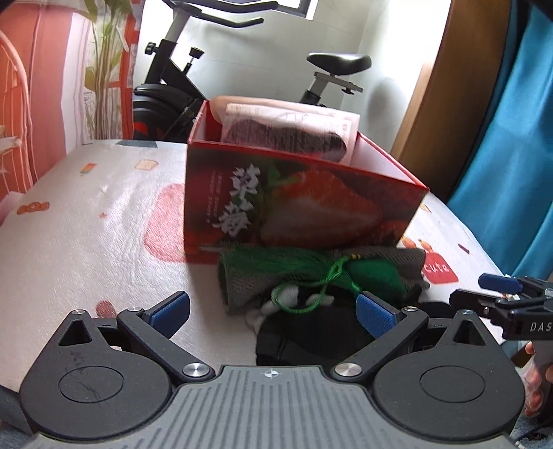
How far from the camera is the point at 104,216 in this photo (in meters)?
0.292

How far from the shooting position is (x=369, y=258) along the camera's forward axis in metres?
0.261

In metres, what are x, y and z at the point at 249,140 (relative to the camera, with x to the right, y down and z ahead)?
(-0.036, -0.145, 0.387)

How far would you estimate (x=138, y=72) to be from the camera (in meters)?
0.762

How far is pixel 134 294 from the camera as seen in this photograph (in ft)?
0.727

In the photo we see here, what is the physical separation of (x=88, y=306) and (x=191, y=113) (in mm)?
816

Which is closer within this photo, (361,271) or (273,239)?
(361,271)

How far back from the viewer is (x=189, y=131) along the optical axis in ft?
2.853

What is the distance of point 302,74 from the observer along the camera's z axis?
1045 millimetres

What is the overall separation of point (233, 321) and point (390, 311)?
0.166 metres

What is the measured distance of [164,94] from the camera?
769 mm

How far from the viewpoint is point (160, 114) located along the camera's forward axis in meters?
0.808

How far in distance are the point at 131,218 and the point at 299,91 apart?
1078 mm

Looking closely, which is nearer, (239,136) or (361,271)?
(361,271)

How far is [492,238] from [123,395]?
0.733 metres

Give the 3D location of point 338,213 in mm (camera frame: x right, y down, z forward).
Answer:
(77, -22, 295)

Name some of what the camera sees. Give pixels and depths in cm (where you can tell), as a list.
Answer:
- green cord (311, 294)
- grey knit cloth (242, 280): 22.6 cm
- black cloth (304, 342): 20.3 cm
- blue curtain (512, 138)
- red strawberry-print box (297, 204): 27.7 cm
- green tasselled pouch (373, 276): 23.8 cm

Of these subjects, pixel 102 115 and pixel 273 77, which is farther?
pixel 273 77
